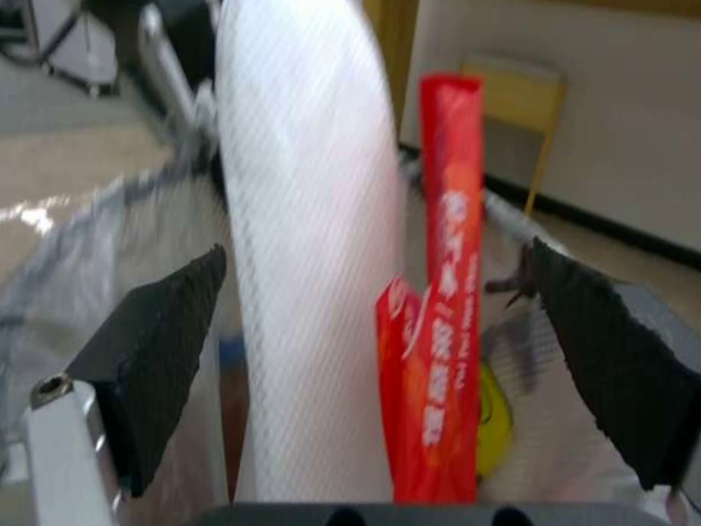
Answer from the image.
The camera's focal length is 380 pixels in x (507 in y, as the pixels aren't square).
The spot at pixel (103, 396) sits 7 cm from the camera.
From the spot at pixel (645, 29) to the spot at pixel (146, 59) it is 157 cm.
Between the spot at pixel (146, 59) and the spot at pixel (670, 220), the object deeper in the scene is the spot at pixel (670, 220).
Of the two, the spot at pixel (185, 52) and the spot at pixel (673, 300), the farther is the spot at pixel (673, 300).
